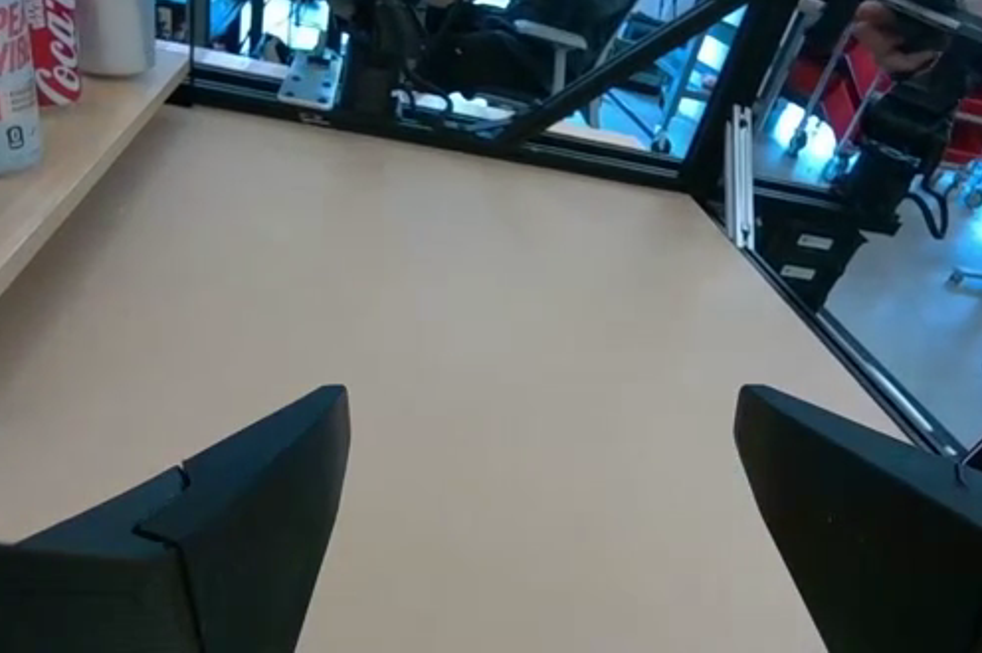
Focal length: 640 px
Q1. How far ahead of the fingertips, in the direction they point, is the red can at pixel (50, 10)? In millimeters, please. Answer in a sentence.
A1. Only counting the approach direction, the red can at pixel (50, 10) is forward of the fingertip plane by 319 mm.

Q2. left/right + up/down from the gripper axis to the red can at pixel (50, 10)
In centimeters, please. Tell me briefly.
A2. Move 27.3 cm to the left and 9.1 cm up.

